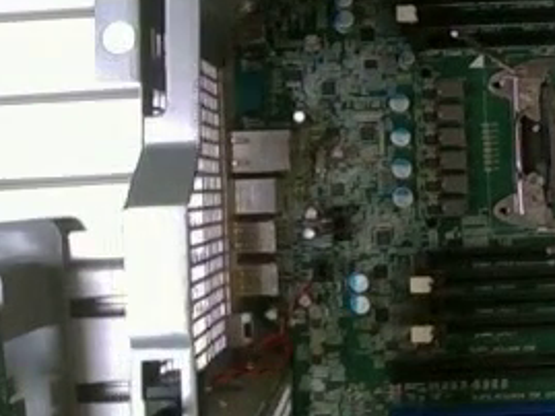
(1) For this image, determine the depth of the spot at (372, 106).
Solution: About 14.0 inches from the camera.
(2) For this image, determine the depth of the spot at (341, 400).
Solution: About 14.2 inches from the camera.
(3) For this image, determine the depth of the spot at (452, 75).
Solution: About 13.8 inches from the camera.
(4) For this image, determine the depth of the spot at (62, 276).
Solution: About 15.7 inches from the camera.
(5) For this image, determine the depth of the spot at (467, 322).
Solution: About 13.7 inches from the camera.
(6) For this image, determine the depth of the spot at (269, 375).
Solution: About 12.7 inches from the camera.
